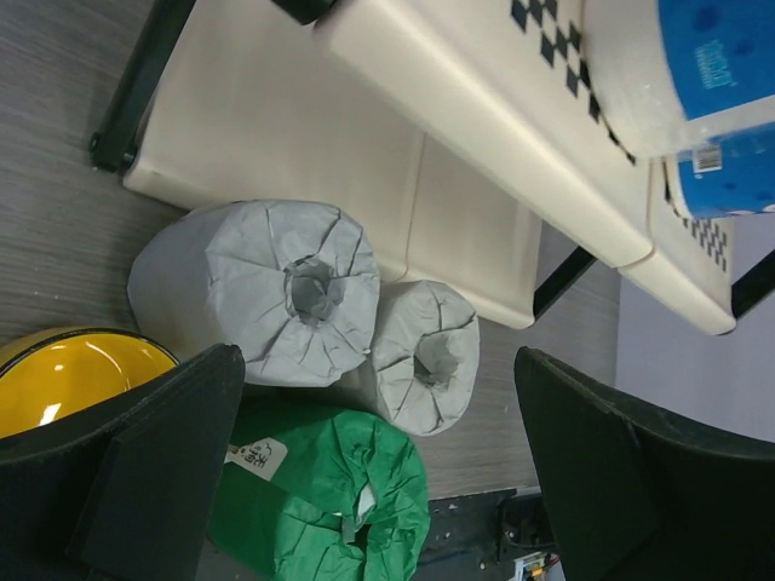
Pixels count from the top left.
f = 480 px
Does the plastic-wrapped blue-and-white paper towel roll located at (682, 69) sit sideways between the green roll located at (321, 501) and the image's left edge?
no
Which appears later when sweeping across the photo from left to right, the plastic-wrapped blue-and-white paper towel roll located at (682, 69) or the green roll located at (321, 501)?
the plastic-wrapped blue-and-white paper towel roll
